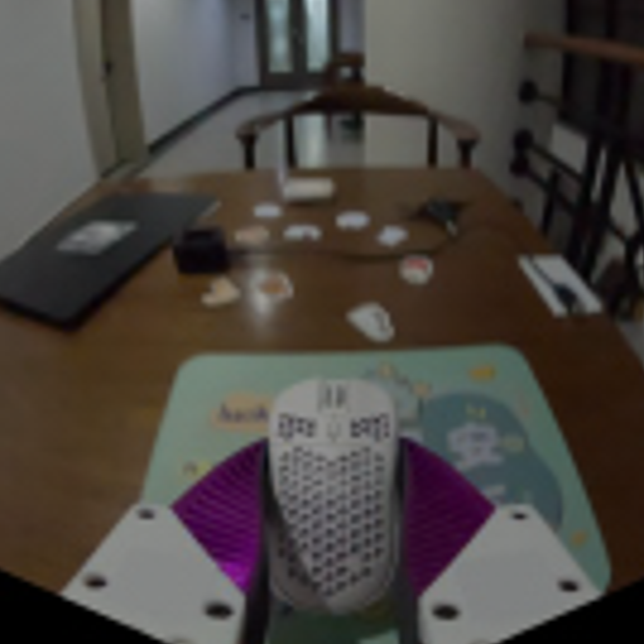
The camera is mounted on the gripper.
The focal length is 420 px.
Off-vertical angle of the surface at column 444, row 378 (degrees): 89
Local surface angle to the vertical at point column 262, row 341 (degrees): 90
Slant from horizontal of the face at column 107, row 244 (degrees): 4
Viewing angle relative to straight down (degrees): 52
